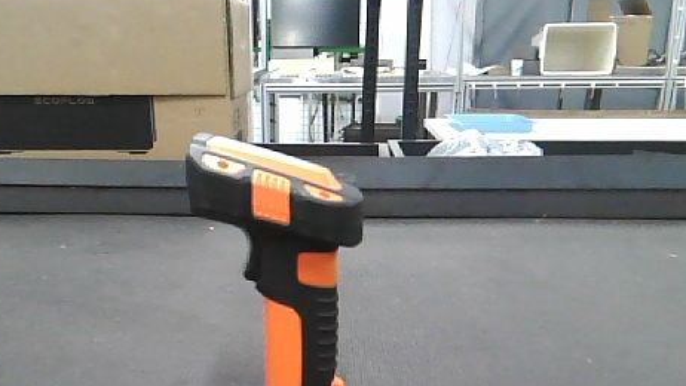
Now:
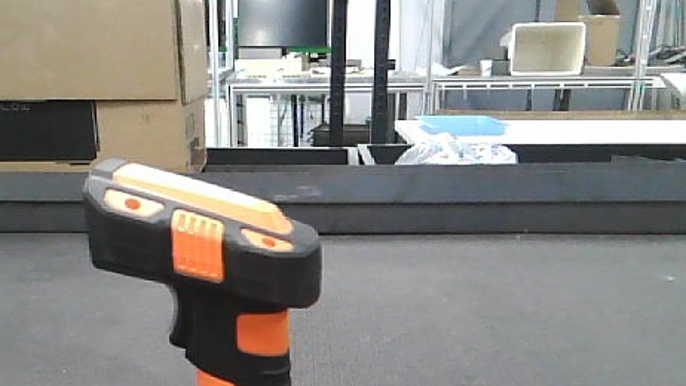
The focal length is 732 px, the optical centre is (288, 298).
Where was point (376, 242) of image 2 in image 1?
[406, 224]
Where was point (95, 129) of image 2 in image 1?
[152, 122]
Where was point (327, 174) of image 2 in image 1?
[361, 163]
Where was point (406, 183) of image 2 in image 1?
[434, 171]
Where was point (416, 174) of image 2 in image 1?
[443, 163]
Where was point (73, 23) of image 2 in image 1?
[135, 25]
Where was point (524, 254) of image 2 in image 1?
[542, 235]
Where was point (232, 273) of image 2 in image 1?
[296, 218]
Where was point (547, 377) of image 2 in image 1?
[553, 331]
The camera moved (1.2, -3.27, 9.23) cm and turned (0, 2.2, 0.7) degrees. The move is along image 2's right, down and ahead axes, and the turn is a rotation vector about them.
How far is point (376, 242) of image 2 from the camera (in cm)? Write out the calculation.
Same point in image 1: (406, 224)
Lens distortion: small
Without the rotation = (406, 224) rotated by (0, -2.2, -0.7) degrees = (376, 223)
Disparity in y = 223 − 242 = -19 px
Pixels from centre = 223 − 298 = -75 px
Depth = (focal length × move down − pixels from centre × move ahead) ÷ disparity = (732 × (-3.27) − (-75) × 9.23) ÷ (-19) = (-2393.64 − (-692.25)) ÷ (-19) = -1701.39 ÷ (-19) = 89.5 cm
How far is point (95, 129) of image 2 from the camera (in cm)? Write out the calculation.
Same point in image 1: (152, 122)
Lens distortion: small
Without the rotation = (152, 122) rotated by (0, -2.2, -0.7) degrees = (121, 122)
Disparity in x = 121 − 95 = 26 px
Pixels from centre = 121 − 288 = -167 px
Depth = (focal length × move right − pixels from centre × move ahead) ÷ disparity = (732 × 1.2 − (-167) × 9.23) ÷ 26 = (878.4 − (-1541.41)) ÷ 26 = 2419.81 ÷ 26 = 93.1 cm
